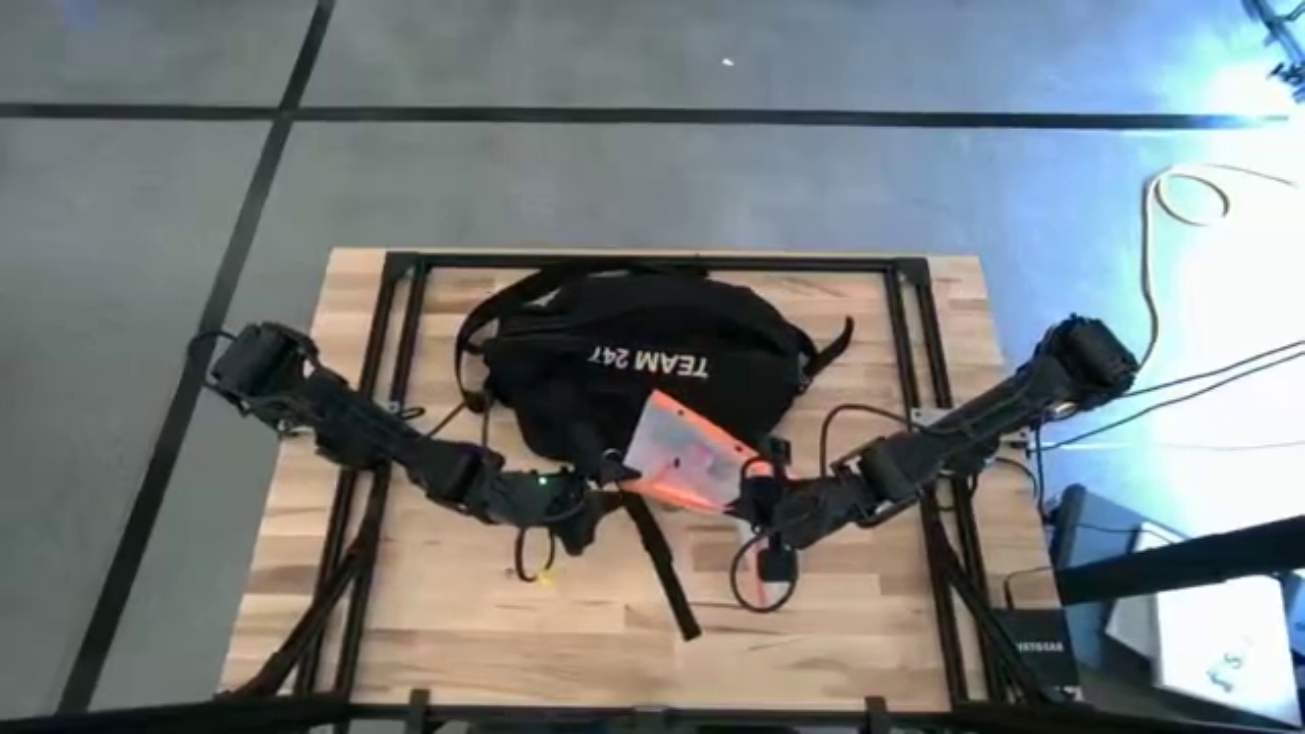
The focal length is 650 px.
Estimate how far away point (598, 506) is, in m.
0.867
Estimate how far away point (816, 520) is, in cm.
69.3
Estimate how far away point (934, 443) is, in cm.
70.3
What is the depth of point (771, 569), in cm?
79.2
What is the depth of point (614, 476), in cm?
84.2
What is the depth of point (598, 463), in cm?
79.8
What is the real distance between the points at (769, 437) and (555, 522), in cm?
29.6
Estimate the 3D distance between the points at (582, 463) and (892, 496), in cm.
35.9
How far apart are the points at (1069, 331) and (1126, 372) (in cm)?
6.8
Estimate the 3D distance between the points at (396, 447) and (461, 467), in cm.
8.1
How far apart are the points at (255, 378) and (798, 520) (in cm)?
59.5
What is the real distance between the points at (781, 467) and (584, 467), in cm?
26.2
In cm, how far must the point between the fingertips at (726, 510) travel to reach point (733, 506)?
2.0
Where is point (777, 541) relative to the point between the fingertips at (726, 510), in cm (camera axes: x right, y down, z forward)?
5.5, 2.1, -8.1
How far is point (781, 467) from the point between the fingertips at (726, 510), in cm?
10.5
